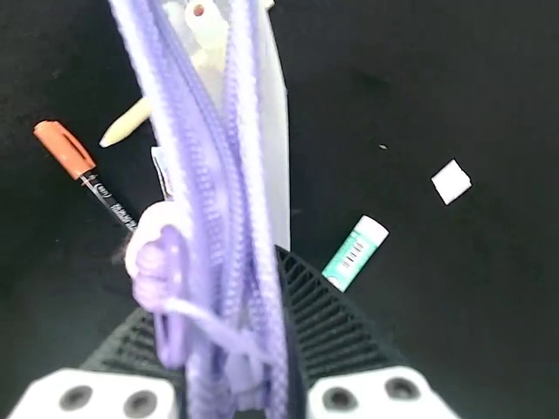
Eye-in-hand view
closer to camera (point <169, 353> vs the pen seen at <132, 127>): point <169, 353>
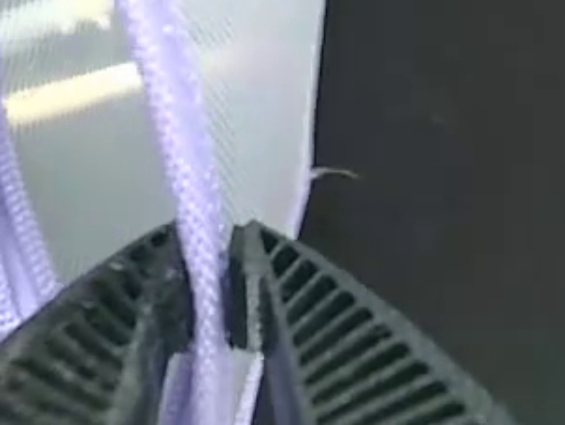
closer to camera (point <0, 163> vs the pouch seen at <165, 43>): pouch seen at <165, 43>
